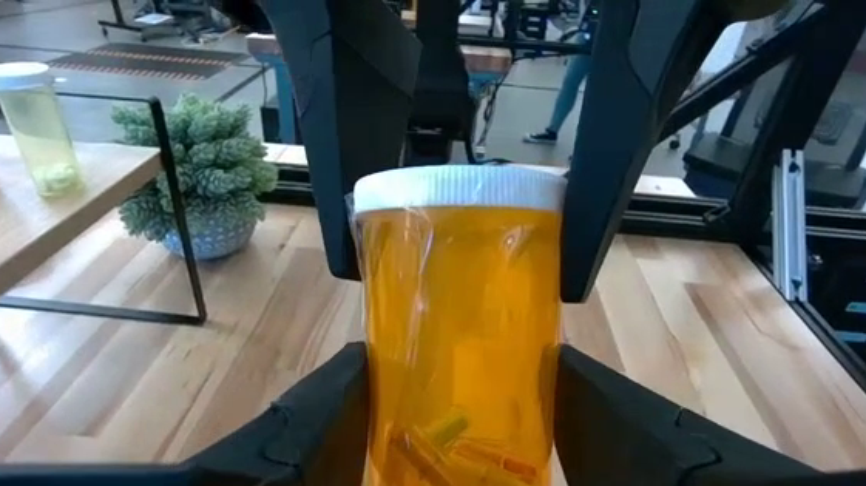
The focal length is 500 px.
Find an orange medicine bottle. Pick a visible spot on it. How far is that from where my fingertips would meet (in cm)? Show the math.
Where the fingertips would meet: pixel (468, 369), depth ~ 11.0 cm
Orange medicine bottle: pixel (462, 309), depth ~ 8.9 cm
Forward = object depth - fingertip depth = 8.9 - 11.0 = -2.1 cm
Right of the fingertips ~ -0.3 cm
Down from the fingertips ~ -1.4 cm
Total distance = sqrt(forward**2 + right**2 + down**2) = sqrt((-2.1)**2 + (-0.3)**2 + (-1.4)**2) = 2.5 cm
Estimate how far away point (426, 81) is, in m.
0.515
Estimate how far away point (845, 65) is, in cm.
45.2
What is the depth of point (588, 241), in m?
0.099
